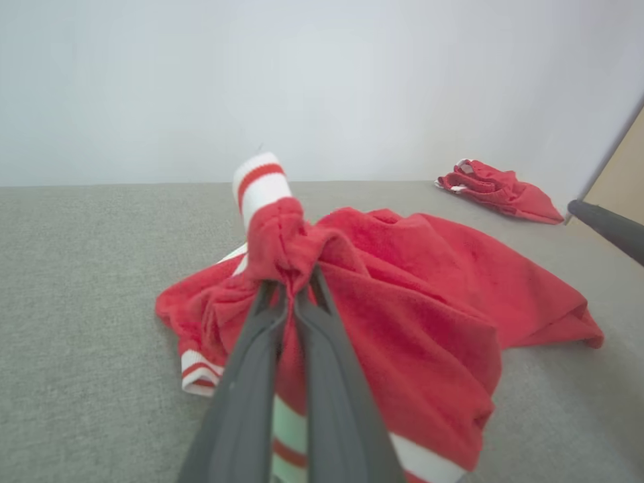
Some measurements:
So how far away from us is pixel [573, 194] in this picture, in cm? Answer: around 115.1 centimetres
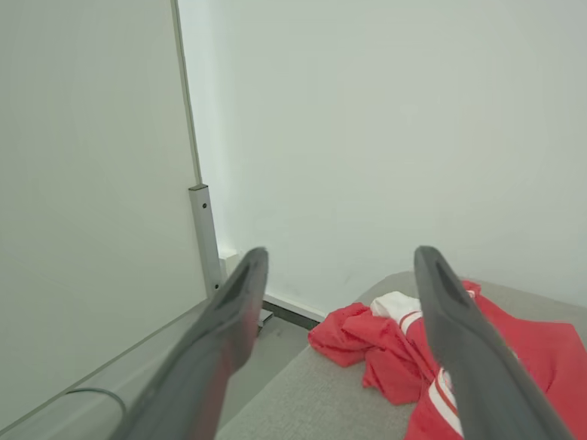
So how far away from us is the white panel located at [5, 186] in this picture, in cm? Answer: around 58.4 centimetres
